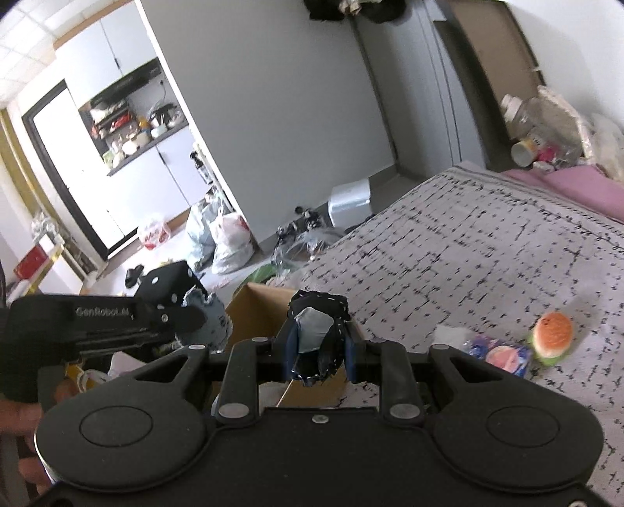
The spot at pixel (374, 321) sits 0.367 metres from the camera.
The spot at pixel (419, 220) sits 0.468 metres from the camera.
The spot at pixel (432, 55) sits 0.898 metres from the camera.
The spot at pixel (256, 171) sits 1.274 metres from the camera.
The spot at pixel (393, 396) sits 0.062 metres from the camera.
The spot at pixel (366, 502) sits 0.033 metres from the camera.
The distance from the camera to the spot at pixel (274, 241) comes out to 1.439 metres.
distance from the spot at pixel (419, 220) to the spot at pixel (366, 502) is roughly 0.473 metres
